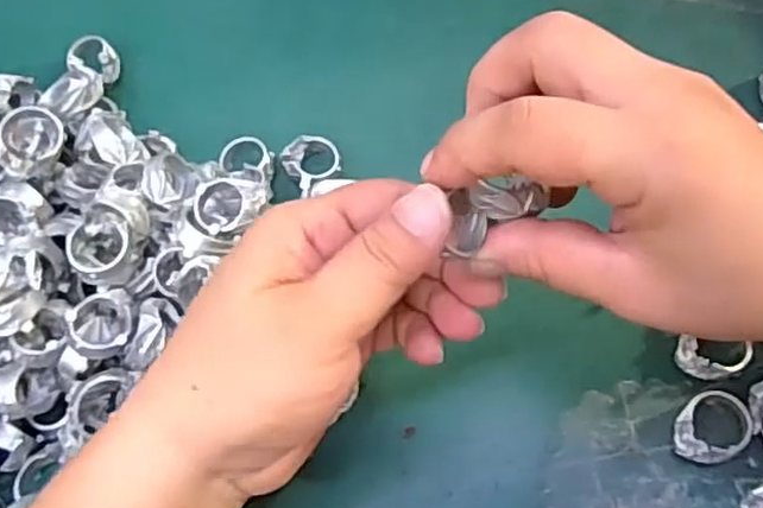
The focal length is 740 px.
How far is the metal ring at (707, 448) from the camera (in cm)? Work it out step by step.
Opposite edges: (672, 427), (754, 427)
True span ≈ 3.2 cm
Apparent span = 754 - 672 = 82 px
Depth = focal length × true span / apparent span = 740 × 3.2 / 82 = 28.9 cm
